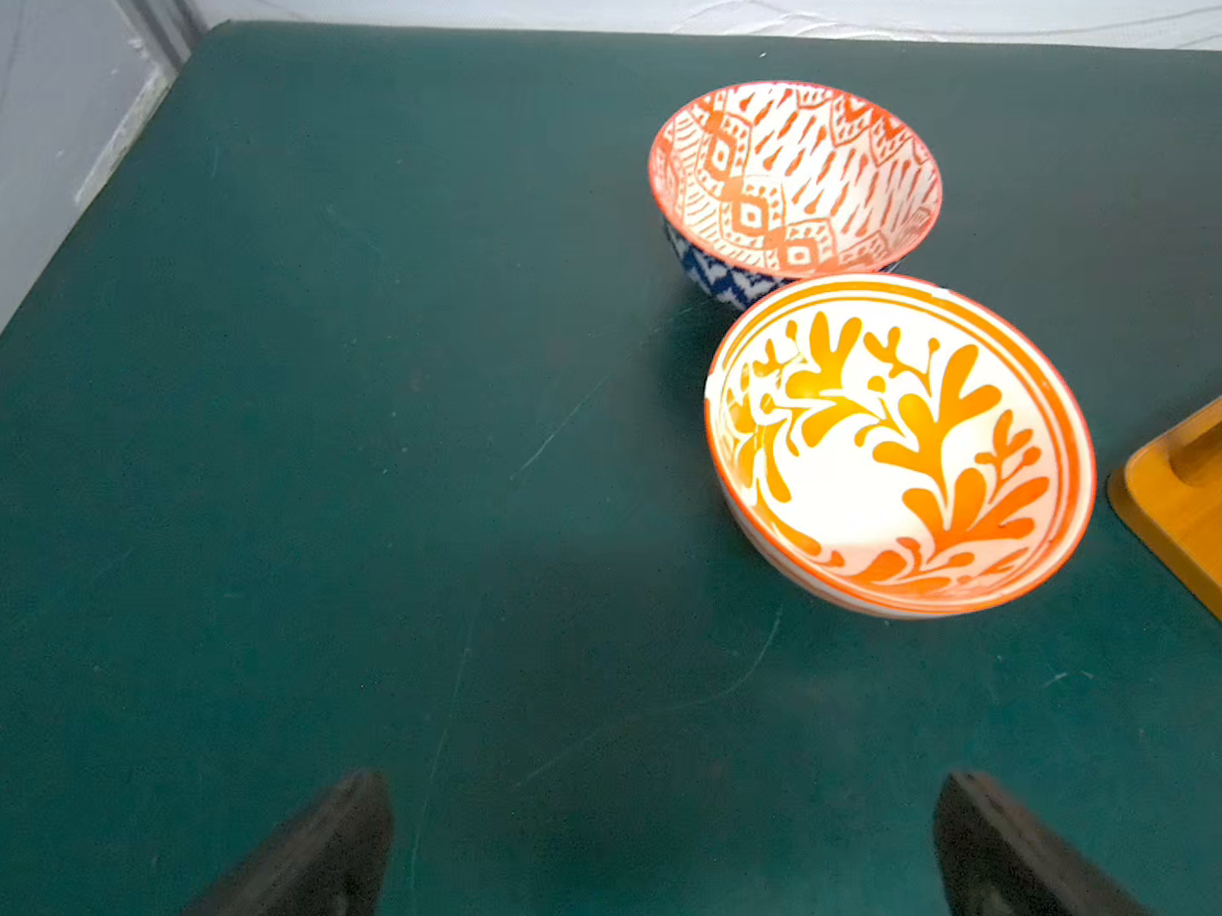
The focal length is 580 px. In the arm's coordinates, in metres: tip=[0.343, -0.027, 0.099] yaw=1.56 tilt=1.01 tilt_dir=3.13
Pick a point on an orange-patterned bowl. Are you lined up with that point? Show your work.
Orange-patterned bowl: pixel (898, 437)
Going straight down, the gripper lands at: (659, 826)
Gap right in the image ≈ 0.090 m
Gap up in the image ≈ 0.119 m
Image right, in the arm's axes = (cos(yaw), sin(yaw)) = (cos(1.56), sin(1.56)) = (0.011, 1.000)
Image up, in the arm's axes = (-sin(yaw), cos(yaw)) = (-1.000, 0.011)
Move = gap right × image right + gap up × image up = 0.090 × (0.011, 1.000) + 0.119 × (-1.000, 0.011) = (-0.118, 0.091) m
New position = tip + move = (0.343, -0.027) + (-0.118, 0.091) = (0.225, 0.064) m
Distance to move = √((-0.118)² + 0.091²) = 0.149 m
Lined up (within 0.02 m)? 0.149 ≥ 0.02, so no
